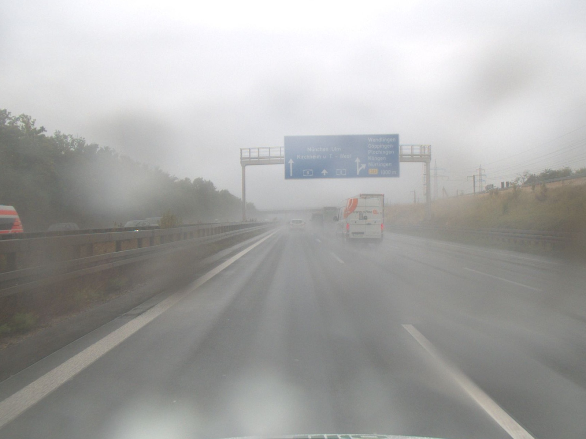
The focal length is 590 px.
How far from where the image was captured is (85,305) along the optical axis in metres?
10.0

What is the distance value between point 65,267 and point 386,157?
58.6 meters

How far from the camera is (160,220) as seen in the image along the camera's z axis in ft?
67.4

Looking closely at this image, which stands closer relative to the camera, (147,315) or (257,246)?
(147,315)

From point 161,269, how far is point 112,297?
4.95 meters

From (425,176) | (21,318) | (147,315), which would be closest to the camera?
(21,318)

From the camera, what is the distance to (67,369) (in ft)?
19.3

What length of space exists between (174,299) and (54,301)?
2116 mm

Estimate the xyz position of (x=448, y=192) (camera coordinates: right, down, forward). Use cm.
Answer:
(1735, -285, 6553)

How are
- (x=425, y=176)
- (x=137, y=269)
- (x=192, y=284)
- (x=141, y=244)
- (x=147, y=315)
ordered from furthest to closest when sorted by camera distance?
(x=425, y=176), (x=141, y=244), (x=137, y=269), (x=192, y=284), (x=147, y=315)

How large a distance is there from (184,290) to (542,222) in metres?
30.6

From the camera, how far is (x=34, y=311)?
8.81 m

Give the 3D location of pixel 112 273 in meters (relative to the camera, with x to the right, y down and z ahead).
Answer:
(-3.82, 1.10, 12.65)

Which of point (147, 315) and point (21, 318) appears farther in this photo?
point (147, 315)

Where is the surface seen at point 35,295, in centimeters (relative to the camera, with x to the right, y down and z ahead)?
(-387, 109, 899)

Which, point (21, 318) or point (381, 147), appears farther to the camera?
point (381, 147)

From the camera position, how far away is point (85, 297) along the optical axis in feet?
33.0

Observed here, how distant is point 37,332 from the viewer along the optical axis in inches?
318

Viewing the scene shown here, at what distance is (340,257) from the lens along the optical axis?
66.6 metres

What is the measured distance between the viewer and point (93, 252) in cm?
1227

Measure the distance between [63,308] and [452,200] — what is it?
196ft

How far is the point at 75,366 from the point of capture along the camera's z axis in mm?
6056

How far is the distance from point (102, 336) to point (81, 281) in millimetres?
3411
